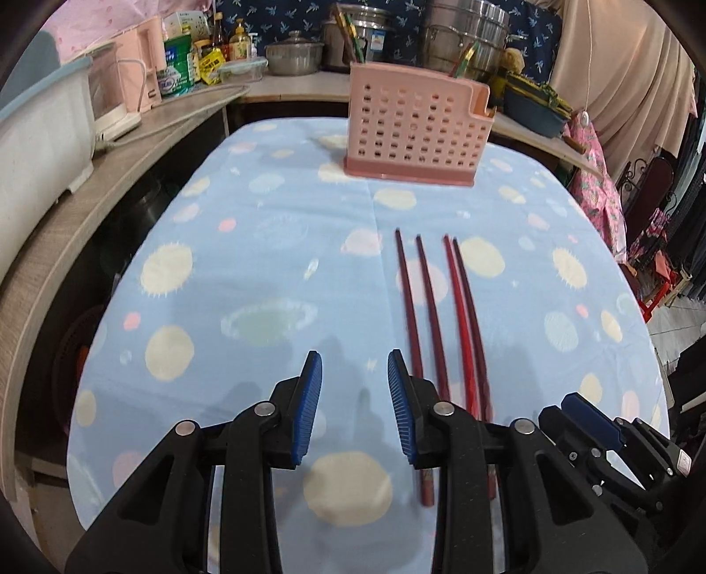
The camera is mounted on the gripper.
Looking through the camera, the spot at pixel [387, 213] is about 11.1 in away.
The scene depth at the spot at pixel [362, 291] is 8.7 in.
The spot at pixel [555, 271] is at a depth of 10.0 in.
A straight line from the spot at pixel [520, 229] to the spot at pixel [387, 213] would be 6.9 in long.
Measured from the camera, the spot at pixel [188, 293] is 8.0 in away.
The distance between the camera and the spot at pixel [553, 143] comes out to 22.4 in.
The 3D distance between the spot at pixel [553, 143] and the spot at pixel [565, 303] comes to 26.6 in.
